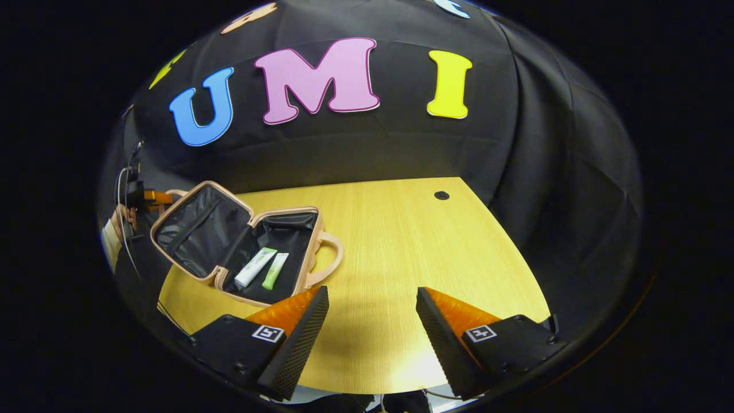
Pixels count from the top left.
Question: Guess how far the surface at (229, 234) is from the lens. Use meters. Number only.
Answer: 0.438

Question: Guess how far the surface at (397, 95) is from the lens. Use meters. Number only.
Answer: 0.444

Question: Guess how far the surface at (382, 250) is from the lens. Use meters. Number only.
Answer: 0.447

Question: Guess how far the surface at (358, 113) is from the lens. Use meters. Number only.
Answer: 0.482

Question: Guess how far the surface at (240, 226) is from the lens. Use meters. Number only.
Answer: 0.466

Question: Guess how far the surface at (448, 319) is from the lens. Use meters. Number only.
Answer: 0.085

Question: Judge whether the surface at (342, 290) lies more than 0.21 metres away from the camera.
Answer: yes

